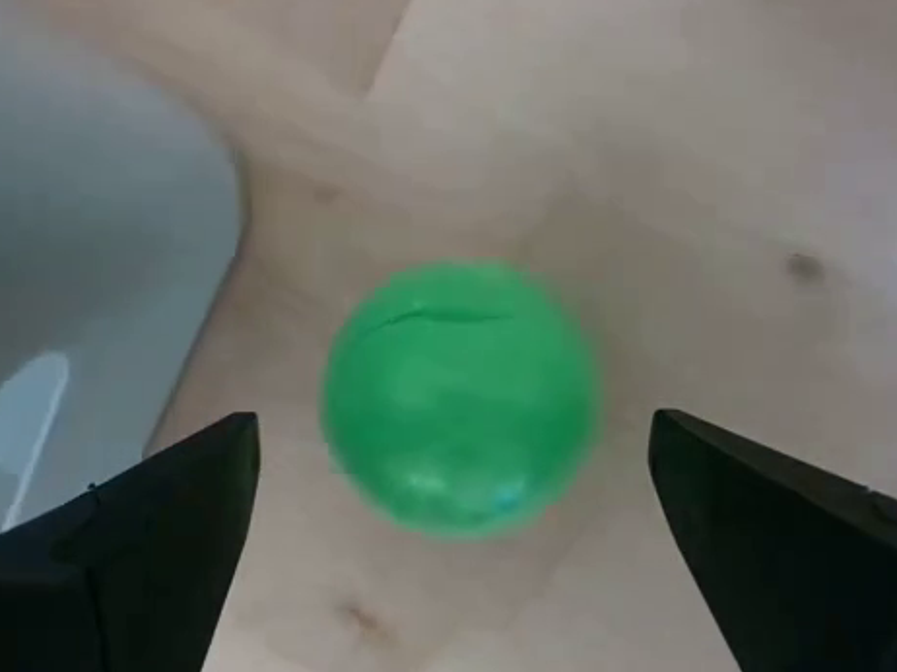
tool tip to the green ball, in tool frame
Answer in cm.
0.0 cm right, then 1.4 cm up, then 0.4 cm back
